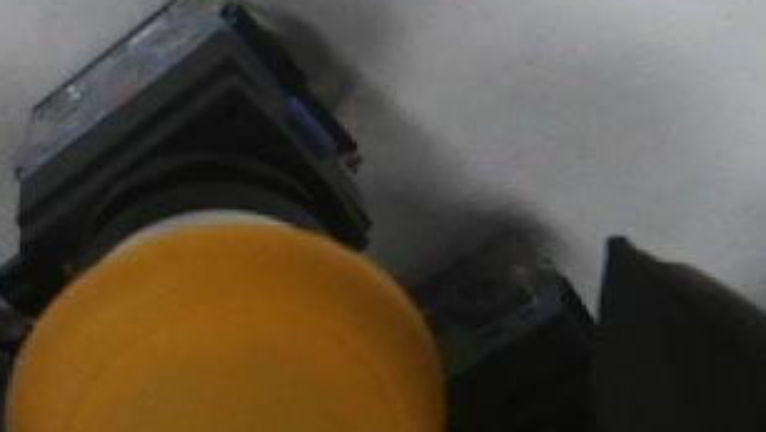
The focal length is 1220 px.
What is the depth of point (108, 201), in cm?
13.2
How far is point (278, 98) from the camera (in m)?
0.144
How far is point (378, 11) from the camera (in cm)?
17.5
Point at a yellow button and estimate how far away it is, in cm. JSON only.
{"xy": [223, 425], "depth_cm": 10.4}
